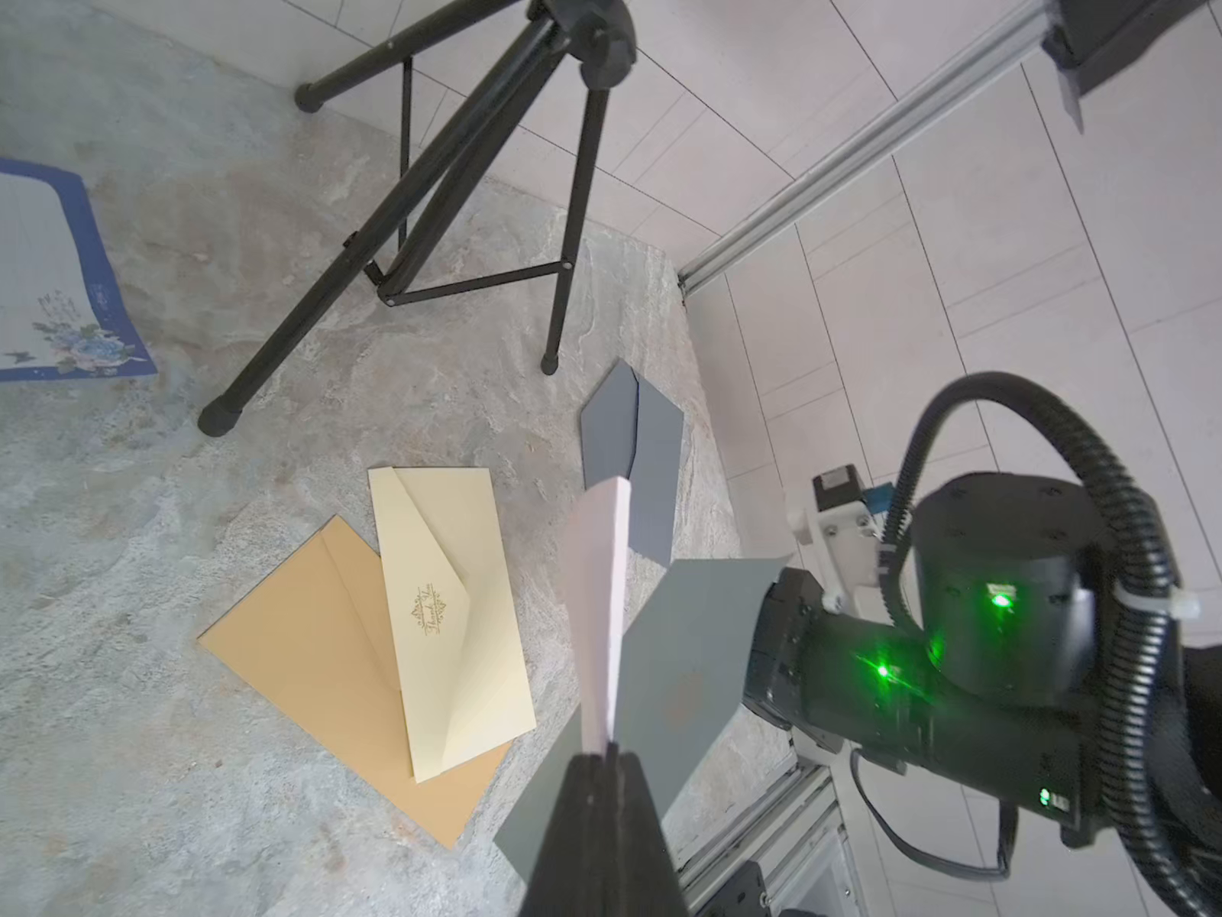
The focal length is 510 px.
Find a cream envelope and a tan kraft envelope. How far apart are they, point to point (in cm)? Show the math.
Cream envelope: pixel (454, 619), depth ~ 41.4 cm
Tan kraft envelope: pixel (305, 641), depth ~ 34.2 cm
Offset in the image plane ~ 7.7 cm
Depth offset = 41.4 - 34.2 = 7.2 cm
Straight-line distance = sqrt(offset in the image plane**2 + depth offset**2) = sqrt(7.7**2 + 7.2**2) = 10.5 cm
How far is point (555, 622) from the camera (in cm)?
47.9
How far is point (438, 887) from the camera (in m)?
0.360
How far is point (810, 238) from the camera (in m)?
0.720
